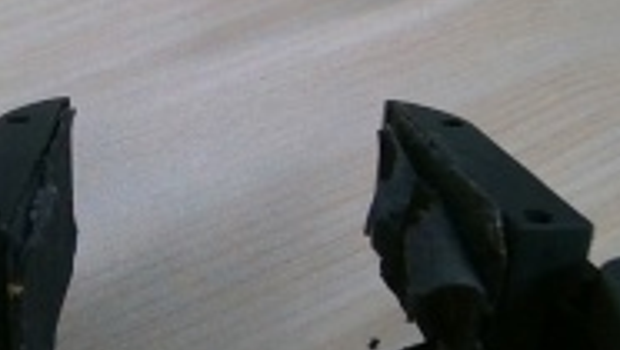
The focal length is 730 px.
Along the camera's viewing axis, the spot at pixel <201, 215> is 13.9 cm out.
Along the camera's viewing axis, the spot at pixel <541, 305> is 7.8 cm out.
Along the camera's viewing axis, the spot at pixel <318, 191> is 15.0 cm out.
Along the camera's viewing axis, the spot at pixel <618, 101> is 18.7 cm out.
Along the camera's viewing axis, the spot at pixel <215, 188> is 14.2 cm out.
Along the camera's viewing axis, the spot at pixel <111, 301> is 12.6 cm out.
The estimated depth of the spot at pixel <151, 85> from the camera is 14.9 cm.
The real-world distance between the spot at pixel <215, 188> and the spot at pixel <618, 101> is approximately 10.3 cm.
